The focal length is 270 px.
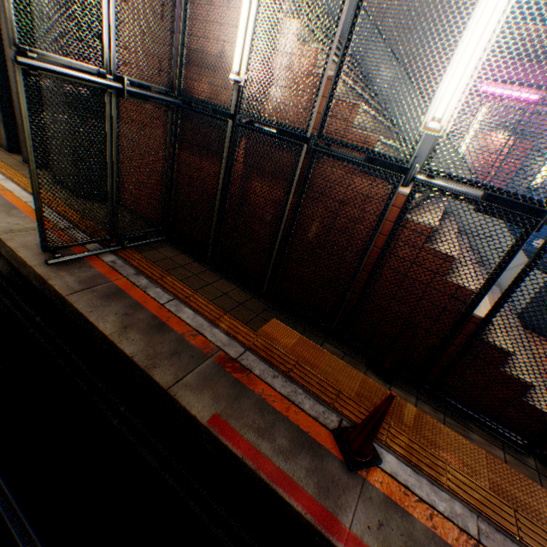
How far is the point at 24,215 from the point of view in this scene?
16.5ft

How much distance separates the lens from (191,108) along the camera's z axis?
448 centimetres

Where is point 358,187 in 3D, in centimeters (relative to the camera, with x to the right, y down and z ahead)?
(111, -112, 357)

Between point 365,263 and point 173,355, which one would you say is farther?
point 365,263

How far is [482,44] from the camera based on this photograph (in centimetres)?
238

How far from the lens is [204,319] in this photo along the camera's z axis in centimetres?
387

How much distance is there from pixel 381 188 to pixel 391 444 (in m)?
2.82

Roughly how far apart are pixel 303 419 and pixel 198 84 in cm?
477

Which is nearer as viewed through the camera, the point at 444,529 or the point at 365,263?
the point at 444,529

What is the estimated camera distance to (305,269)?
14.2ft

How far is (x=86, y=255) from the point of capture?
4.38m

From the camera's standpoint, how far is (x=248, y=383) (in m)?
3.15

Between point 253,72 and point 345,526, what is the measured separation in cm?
524

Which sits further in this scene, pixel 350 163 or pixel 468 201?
pixel 350 163

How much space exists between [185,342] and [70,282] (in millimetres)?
1929

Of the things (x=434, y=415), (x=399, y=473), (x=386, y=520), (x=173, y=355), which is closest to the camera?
(x=386, y=520)

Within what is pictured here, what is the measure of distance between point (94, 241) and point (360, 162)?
14.2ft

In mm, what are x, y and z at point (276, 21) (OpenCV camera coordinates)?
(36, -3009, 3270)

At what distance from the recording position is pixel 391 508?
241cm

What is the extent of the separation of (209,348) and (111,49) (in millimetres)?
4129

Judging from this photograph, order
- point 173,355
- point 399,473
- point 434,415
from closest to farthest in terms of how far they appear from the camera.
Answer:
point 399,473 → point 173,355 → point 434,415

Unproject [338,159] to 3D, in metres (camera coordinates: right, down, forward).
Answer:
(0.79, -1.40, 3.36)

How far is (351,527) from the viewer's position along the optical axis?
7.27 ft
